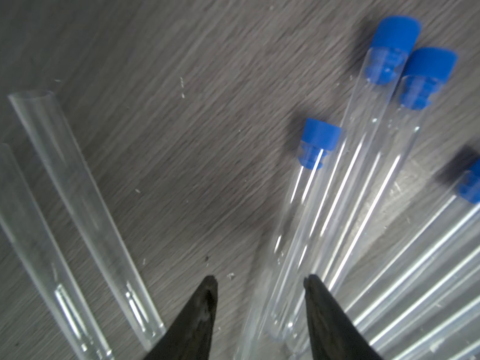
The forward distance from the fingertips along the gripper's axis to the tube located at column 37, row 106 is 46 mm.
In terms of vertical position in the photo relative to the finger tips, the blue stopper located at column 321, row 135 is further up.
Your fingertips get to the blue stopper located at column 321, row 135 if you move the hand 29 mm right, 63 mm up and 24 mm forward.
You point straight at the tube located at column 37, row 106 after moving 112 mm left and 71 mm up.
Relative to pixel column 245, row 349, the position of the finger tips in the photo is higher.
